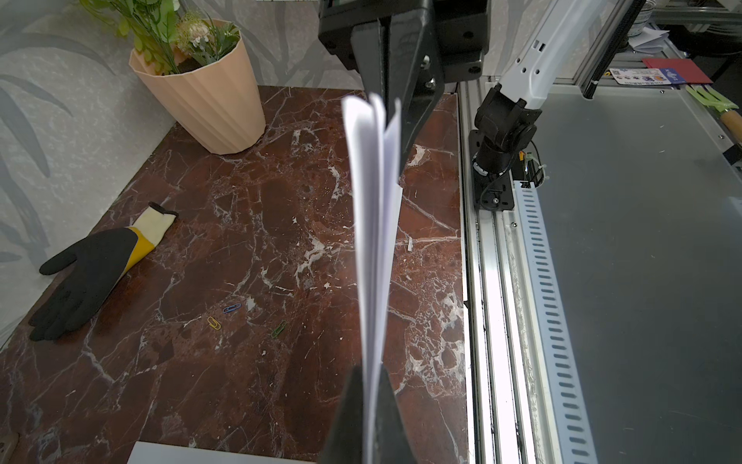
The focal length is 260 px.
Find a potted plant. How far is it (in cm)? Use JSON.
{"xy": [189, 60], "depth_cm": 51.8}
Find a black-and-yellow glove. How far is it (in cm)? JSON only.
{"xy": [104, 255], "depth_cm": 43.8}
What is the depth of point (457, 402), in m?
0.340
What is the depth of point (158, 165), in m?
0.591
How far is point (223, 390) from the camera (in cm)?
36.0
